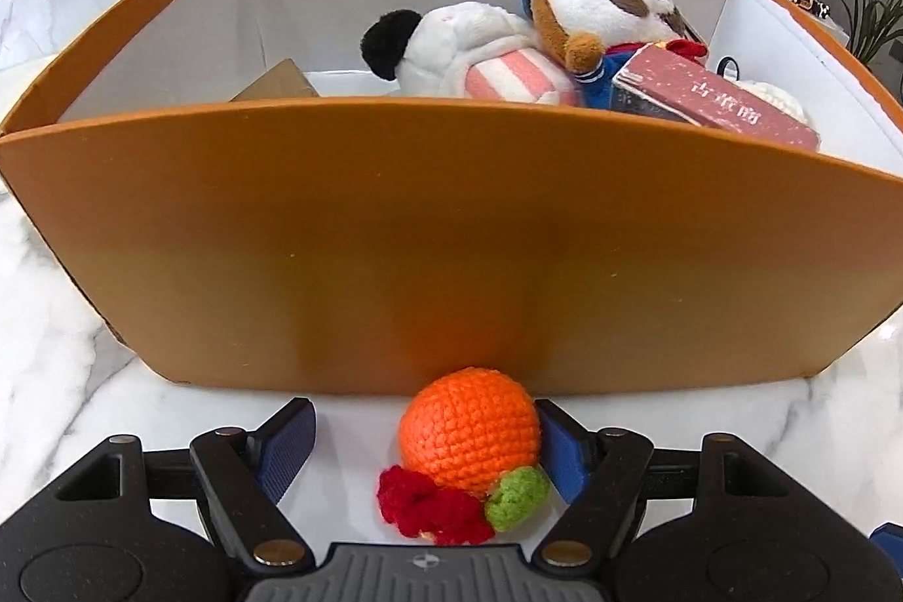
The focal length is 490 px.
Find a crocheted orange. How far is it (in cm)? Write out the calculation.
Location: (471, 428)
Endpoints: (410, 469), (528, 395)
Span in pixels = √((528 - 410)² + (469 - 395)²) = 139 px
Real span ≈ 3.8 cm
Depth = focal length × real span / span in pixels = 490 × 3.8 / 139 = 13.4 cm
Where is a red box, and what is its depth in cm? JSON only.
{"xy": [656, 82], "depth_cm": 10.4}
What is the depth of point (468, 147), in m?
0.079
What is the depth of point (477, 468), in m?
0.118
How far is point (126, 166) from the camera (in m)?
0.080
